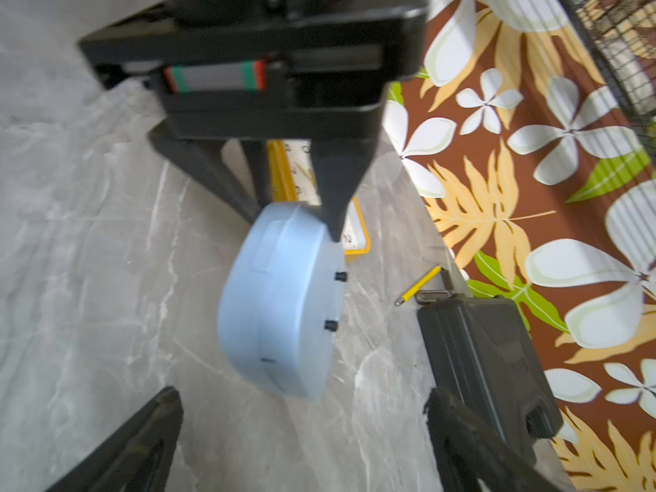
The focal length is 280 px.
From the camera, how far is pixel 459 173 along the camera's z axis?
56.6 cm

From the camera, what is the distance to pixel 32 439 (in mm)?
123

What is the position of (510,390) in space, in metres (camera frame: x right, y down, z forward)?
(0.222, 0.166, 0.364)

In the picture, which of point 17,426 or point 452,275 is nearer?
point 17,426

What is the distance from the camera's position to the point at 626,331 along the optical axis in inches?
19.52

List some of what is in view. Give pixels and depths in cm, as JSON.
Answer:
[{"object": "pale blue alarm", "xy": [281, 298], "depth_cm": 11.2}]

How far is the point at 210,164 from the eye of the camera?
107 millimetres

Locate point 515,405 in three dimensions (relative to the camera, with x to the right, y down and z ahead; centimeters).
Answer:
(22.4, 18.0, 35.7)

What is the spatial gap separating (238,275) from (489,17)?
23.45 inches

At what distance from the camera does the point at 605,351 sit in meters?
0.518

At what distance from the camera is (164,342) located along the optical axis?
0.178 metres

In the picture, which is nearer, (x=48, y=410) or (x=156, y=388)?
(x=48, y=410)

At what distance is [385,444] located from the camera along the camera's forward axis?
28.0 cm

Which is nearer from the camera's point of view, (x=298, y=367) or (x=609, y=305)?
(x=298, y=367)

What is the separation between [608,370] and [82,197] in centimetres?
76.8

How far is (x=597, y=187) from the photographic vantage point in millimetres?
468

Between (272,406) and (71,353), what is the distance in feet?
0.451

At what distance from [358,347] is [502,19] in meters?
0.536
